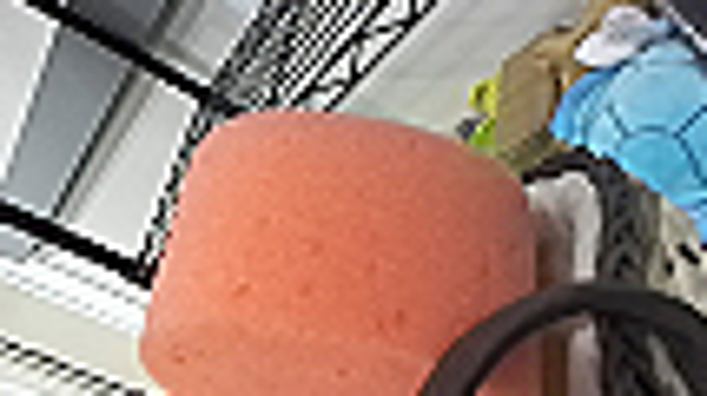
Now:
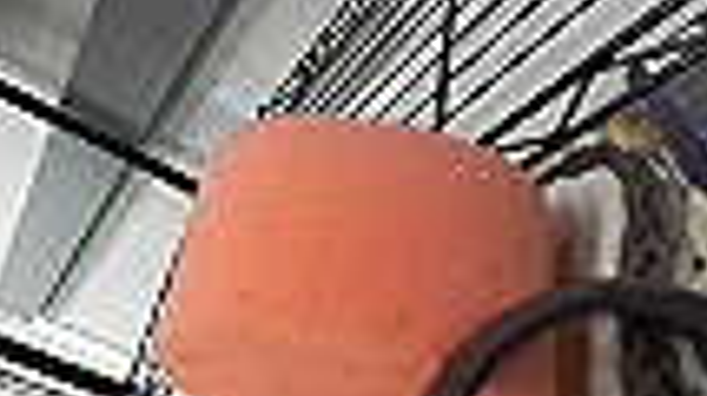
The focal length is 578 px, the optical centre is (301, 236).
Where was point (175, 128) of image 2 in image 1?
[181, 28]
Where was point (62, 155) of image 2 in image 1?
[70, 55]
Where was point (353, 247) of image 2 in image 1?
moved
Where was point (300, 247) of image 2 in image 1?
moved
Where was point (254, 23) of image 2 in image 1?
out of view
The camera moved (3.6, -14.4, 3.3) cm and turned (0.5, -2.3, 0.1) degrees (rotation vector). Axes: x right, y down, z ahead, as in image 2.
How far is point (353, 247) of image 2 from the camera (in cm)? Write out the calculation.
In image 1: it moved, so can't triangulate
Depth by eye ≈ 12.6 cm
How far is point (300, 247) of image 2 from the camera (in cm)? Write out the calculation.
In image 1: it moved, so can't triangulate
Depth by eye ≈ 12.6 cm
